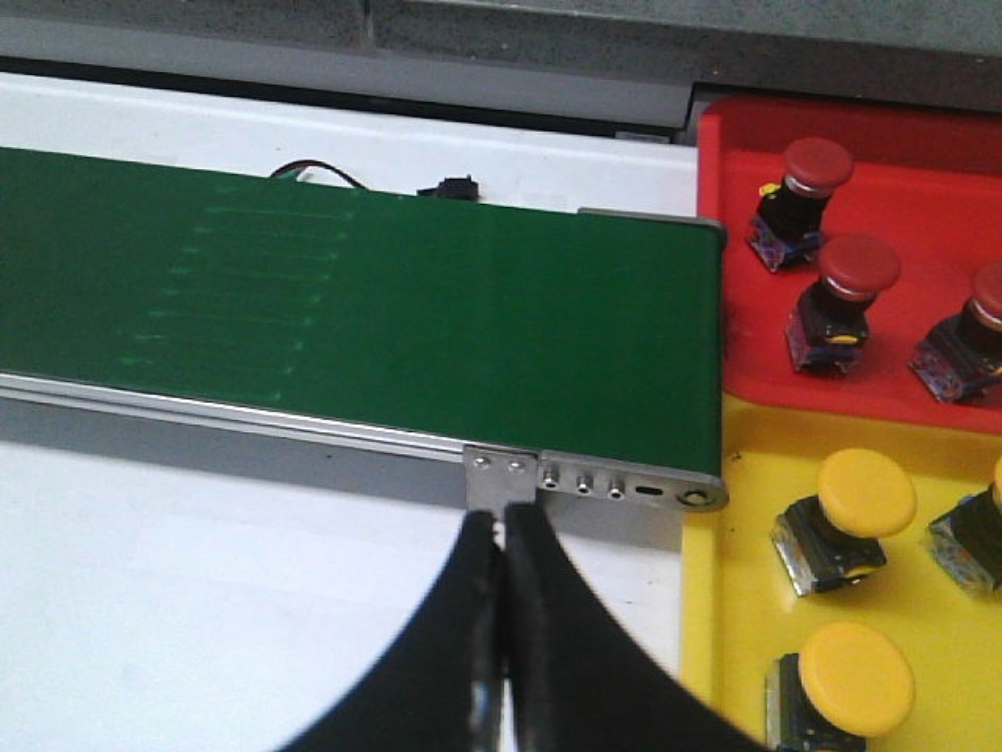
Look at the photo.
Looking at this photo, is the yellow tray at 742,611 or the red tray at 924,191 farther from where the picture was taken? The farther one is the red tray.
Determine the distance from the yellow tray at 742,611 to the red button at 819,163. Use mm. About 238 mm.
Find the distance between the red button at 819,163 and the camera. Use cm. Its depth is about 41.9 cm.
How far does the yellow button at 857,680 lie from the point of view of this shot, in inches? 10.4 in.
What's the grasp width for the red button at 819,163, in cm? I'd say 3.6 cm.
